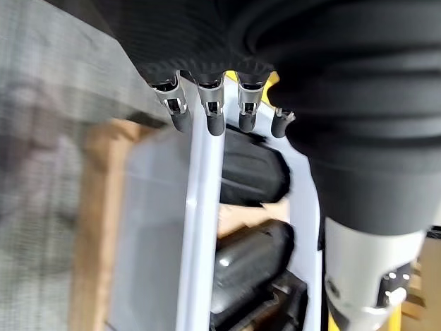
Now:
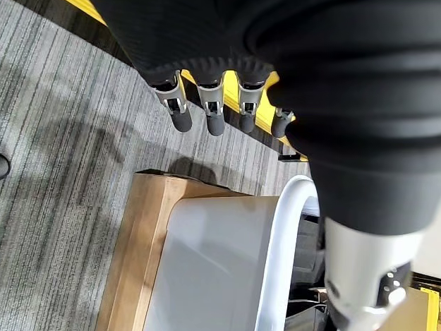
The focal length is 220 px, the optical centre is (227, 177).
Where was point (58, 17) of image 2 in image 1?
out of view
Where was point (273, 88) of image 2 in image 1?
on the gripper
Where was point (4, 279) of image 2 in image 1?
out of view
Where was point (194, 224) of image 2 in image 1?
[139, 170]
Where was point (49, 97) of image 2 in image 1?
out of view
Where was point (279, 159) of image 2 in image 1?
hidden
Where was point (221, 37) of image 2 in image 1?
on the gripper
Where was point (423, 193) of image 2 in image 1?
on the gripper
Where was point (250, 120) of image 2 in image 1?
on the gripper
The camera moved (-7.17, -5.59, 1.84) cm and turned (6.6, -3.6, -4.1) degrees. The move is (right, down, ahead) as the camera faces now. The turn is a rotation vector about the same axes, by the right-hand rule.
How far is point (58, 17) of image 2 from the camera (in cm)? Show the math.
Match in image 1: out of view, so can't triangulate
Depth by eye: about 45.8 cm
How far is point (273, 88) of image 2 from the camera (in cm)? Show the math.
Match in image 1: it moves with the camera, so can't triangulate
Depth by eye: about 6.9 cm
